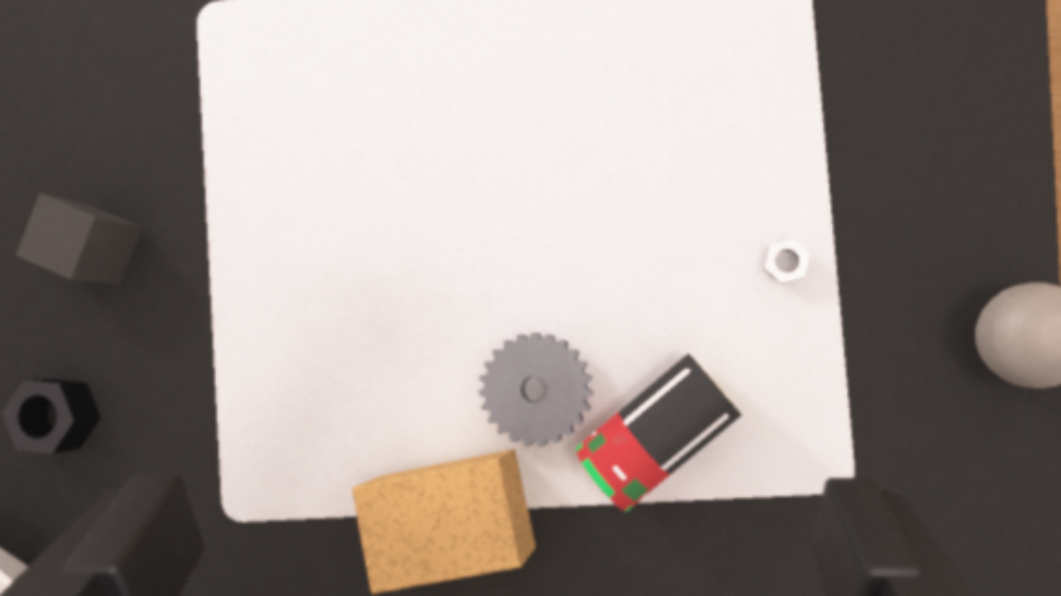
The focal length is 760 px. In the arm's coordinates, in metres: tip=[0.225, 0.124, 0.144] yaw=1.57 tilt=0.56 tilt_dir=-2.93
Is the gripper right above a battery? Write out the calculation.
Battery: pixel (656, 433)
Going straight down, the gripper lands at: (627, 399)
Error right in the picture ≈ 0.013 m
Error up in the picture ≈ -0.011 m
Picture right, in the arm's axes = (cos(yaw), sin(yaw)) = (cos(1.57), sin(1.57)) = (0.001, 1.000)
Picture up, in the arm's axes = (-sin(yaw), cos(yaw)) = (-1.000, 0.001)
Move = error right × picture right + error up × picture up = 0.013 × (0.001, 1.000) + (-0.011) × (-1.000, 0.001) = (0.011, 0.013) m
Goal = tip + move = (0.225, 0.124) + (0.011, 0.013) = (0.236, 0.137) m
Distance to move = √(0.011² + 0.013²) = 0.017 m
Lined up (within 0.02 m)? 0.017 < 0.02, so yes
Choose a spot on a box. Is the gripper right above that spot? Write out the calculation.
Box: pixel (445, 522)
Going straight down, the gripper lands at: (627, 399)
Error right in the picture ≈ -0.071 m
Error up in the picture ≈ -0.048 m
Picture right, in the arm's axes = (cos(yaw), sin(yaw)) = (cos(1.57), sin(1.57)) = (0.001, 1.000)
Picture up, in the arm's axes = (-sin(yaw), cos(yaw)) = (-1.000, 0.001)
Move = error right × picture right + error up × picture up = -0.071 × (0.001, 1.000) + (-0.048) × (-1.000, 0.001) = (0.048, -0.071) m
Goal = tip + move = (0.225, 0.124) + (0.048, -0.071) = (0.273, 0.053) m
Distance to move = √(0.048² + (-0.071)²) = 0.086 m
Lined up (within 0.02 m)? 0.086 ≥ 0.02, so no
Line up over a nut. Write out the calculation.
Nut: pixel (796, 253)
Going straight down, the gripper lands at: (627, 399)
Error right in the picture ≈ 0.070 m
Error up in the picture ≈ 0.062 m
Picture right, in the arm's axes = (cos(yaw), sin(yaw)) = (cos(1.57), sin(1.57)) = (0.001, 1.000)
Picture up, in the arm's axes = (-sin(yaw), cos(yaw)) = (-1.000, 0.001)
Move = error right × picture right + error up × picture up = 0.070 × (0.001, 1.000) + 0.062 × (-1.000, 0.001) = (-0.062, 0.070) m
Goal = tip + move = (0.225, 0.124) + (-0.062, 0.070) = (0.163, 0.194) m
Distance to move = √((-0.062)² + 0.070²) = 0.094 m
Already lined up (within 0.02 m)? 0.094 ≥ 0.02, so no
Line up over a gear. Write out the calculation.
Gear: pixel (513, 396)
Going straight down, the gripper lands at: (627, 399)
Error right in the picture ≈ -0.048 m
Error up in the picture ≈ 0.001 m
Picture right, in the arm's axes = (cos(yaw), sin(yaw)) = (cos(1.57), sin(1.57)) = (0.001, 1.000)
Picture up, in the arm's axes = (-sin(yaw), cos(yaw)) = (-1.000, 0.001)
Move = error right × picture right + error up × picture up = -0.048 × (0.001, 1.000) + 0.001 × (-1.000, 0.001) = (-0.001, -0.048) m
Goal = tip + move = (0.225, 0.124) + (-0.001, -0.048) = (0.224, 0.076) m
Distance to move = √((-0.001)² + (-0.048)²) = 0.048 m
Already lined up (within 0.02 m)? 0.048 ≥ 0.02, so no
